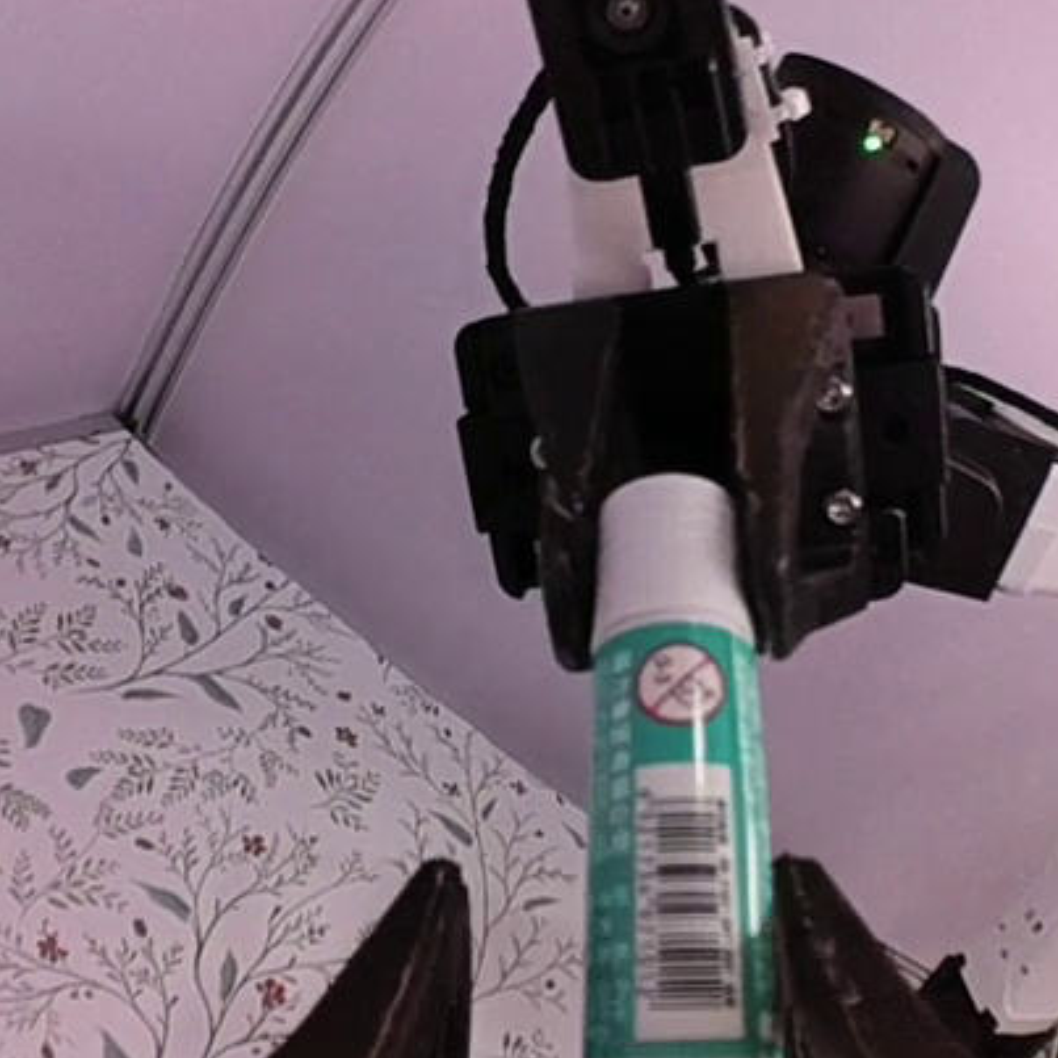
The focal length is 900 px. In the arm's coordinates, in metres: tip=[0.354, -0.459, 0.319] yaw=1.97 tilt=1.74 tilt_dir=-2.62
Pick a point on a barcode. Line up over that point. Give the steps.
Barcode: at (686, 823)
Going straight down, the gripper lands at: (620, 896)
Gap right in the picture ≈ -0.005 m, after correcting for the viewing angle (in raw pixels, the point is right of the landing spot)
Gap up in the picture ≈ -0.009 m, after correcting for the viewing angle (in raw pixels, the point is above the landing spot)
Picture right, in the arm's axes = (cos(yaw), sin(yaw)) = (cos(1.97), sin(1.97)) = (-0.389, 0.921)
Picture up, in the arm's axes = (-sin(yaw), cos(yaw)) = (-0.921, -0.389)
Move = gap right × picture right + gap up × picture up = -0.005 × (-0.389, 0.921) + (-0.009) × (-0.921, -0.389) = (0.010, -0.001) m
New position = tip + move = (0.354, -0.459) + (0.010, -0.001) = (0.364, -0.460) m
Length of the move = √(0.010² + (-0.001)²) = 0.010 m
Lined up to begin with (within 0.02 m)? 0.010 < 0.02, so yes
